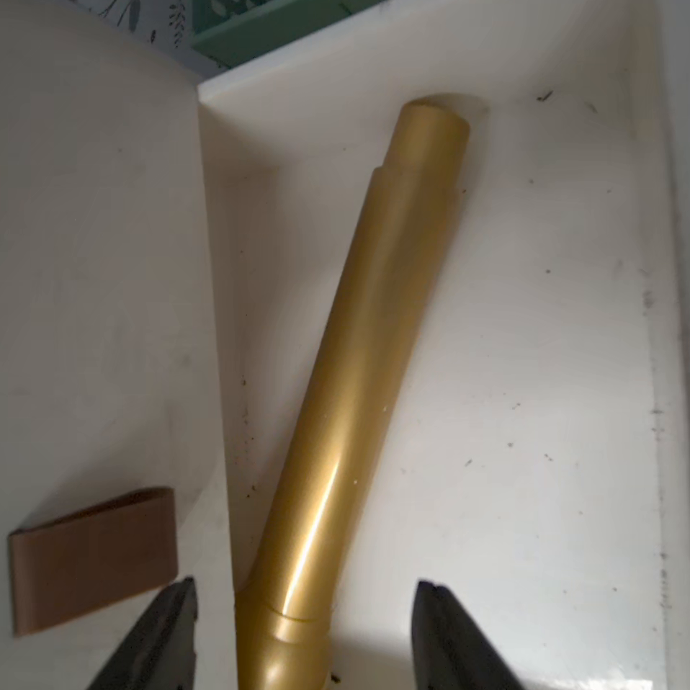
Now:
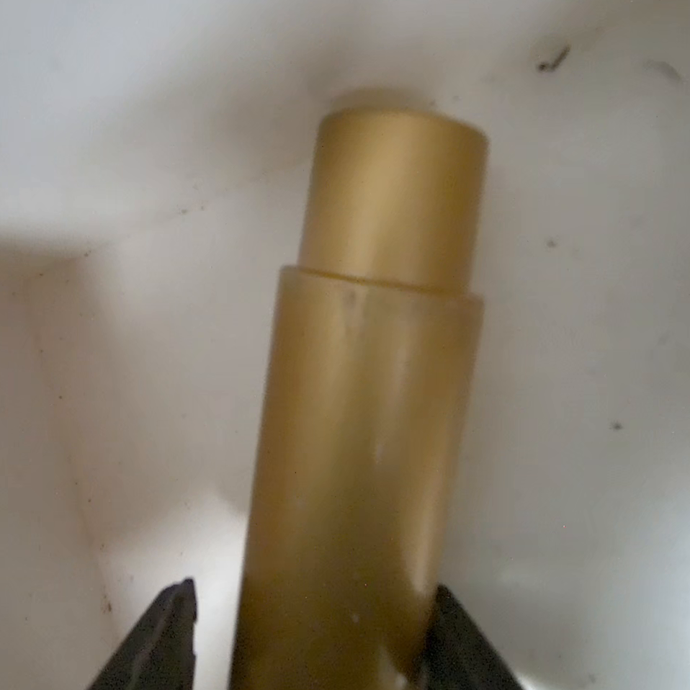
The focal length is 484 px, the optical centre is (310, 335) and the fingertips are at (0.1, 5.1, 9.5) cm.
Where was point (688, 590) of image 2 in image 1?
[555, 355]
